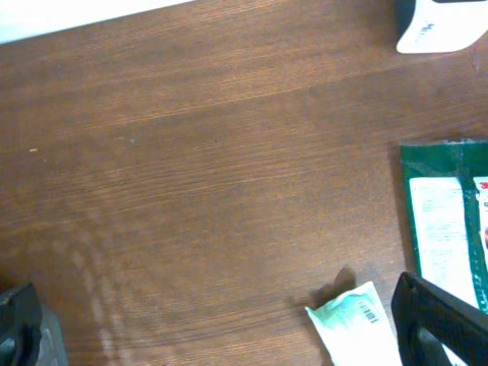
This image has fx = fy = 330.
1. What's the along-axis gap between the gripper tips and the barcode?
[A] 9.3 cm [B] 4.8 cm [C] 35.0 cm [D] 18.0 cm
[D]
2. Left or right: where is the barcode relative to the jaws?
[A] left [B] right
[B]
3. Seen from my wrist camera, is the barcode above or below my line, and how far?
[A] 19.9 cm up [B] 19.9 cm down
[B]
